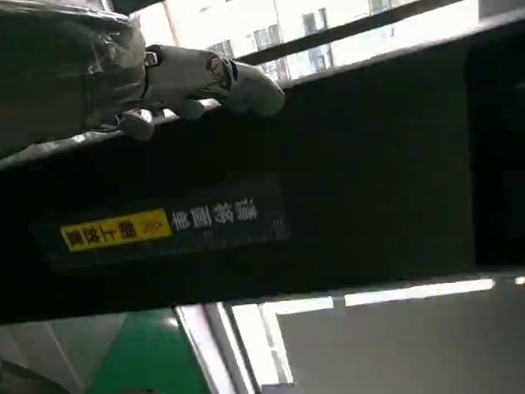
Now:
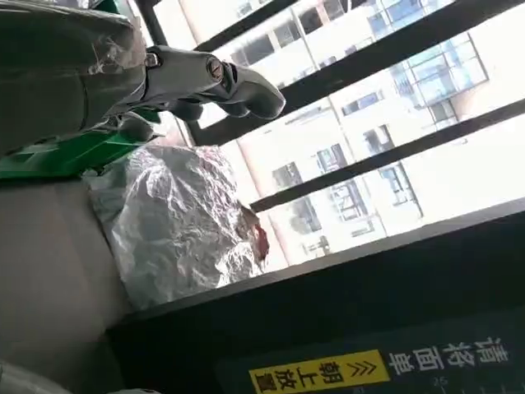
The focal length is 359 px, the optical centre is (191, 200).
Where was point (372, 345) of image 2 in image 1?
[158, 205]
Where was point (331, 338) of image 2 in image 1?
[126, 199]
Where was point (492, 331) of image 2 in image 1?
[248, 194]
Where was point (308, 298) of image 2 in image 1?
[105, 162]
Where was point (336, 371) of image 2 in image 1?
[131, 227]
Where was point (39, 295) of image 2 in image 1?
out of view
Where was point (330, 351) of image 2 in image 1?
[125, 210]
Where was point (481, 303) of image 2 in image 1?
[243, 170]
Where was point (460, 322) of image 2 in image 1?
[226, 185]
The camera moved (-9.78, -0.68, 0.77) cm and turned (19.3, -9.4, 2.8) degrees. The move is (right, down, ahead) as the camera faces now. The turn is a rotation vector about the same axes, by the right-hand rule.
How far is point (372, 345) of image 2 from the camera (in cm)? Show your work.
Match in image 1: (158, 205)
Lens distortion: small
Without the rotation = (158, 205) rotated by (-19.3, 9.4, -2.8) degrees = (221, 332)
Shift in x = 221 − 372 = -151 px
Pixels from centre = 221 − 191 = 30 px
Depth = (focal length × move right − pixels from centre × move ahead) / shift = (359 × (-9.78) − 30 × 0.77) / (-151) = (-3511.02 − 23.1) / (-151) = -3534.12 / (-151) = 23.4 cm
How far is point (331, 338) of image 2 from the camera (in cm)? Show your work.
Match in image 1: (126, 199)
Lens distortion: small
Without the rotation = (126, 199) rotated by (-19.3, 9.4, -2.8) degrees = (187, 326)
Shift in x = 187 − 331 = -144 px
Pixels from centre = 187 − 191 = -4 px
Depth = (focal length × move right − pixels from centre × move ahead) / shift = (359 × (-9.78) − (-4) × 0.77) / (-144) = (-3511.02 − (-3.08)) / (-144) = -3507.94 / (-144) = 24.4 cm
